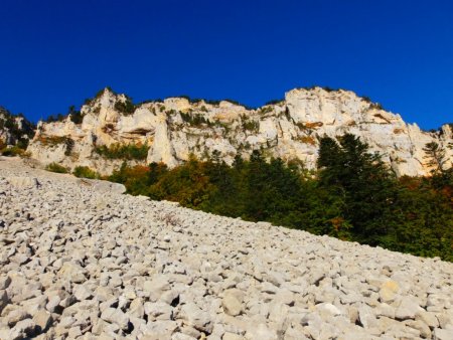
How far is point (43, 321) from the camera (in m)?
4.00
